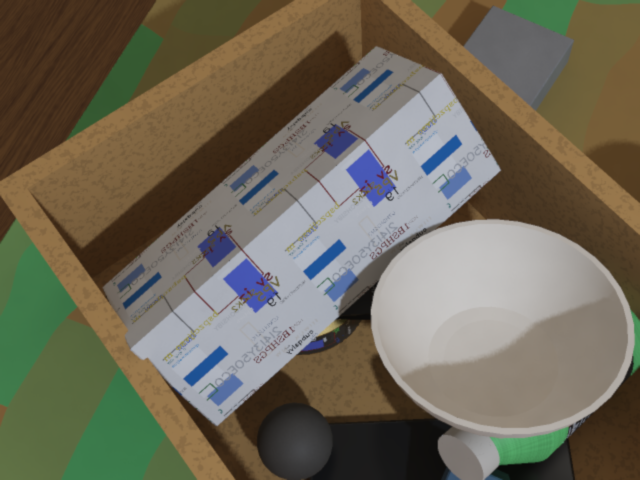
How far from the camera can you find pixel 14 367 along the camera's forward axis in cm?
56.8

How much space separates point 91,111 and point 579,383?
1.332 ft

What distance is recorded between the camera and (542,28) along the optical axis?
639 mm

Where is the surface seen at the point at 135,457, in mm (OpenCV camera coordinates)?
(-111, 131, 536)

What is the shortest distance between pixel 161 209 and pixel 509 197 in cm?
22.4

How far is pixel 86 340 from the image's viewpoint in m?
0.574

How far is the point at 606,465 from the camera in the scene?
51.4cm

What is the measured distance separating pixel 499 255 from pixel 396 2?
0.169 m

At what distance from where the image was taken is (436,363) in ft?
1.516

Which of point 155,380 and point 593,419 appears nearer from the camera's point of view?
point 155,380

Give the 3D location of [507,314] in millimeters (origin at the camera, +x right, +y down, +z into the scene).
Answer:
(101, 40, 479)

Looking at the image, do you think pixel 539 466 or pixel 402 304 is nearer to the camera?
pixel 402 304

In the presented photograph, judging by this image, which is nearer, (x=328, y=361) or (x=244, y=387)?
(x=244, y=387)

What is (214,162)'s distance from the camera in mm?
585

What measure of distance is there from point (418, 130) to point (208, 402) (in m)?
0.176

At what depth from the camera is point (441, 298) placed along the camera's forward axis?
1.572 feet

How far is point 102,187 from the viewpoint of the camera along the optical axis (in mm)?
529

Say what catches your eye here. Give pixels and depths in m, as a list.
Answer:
- ball (294, 441): 0.482 m
- bowl (502, 328): 0.474 m
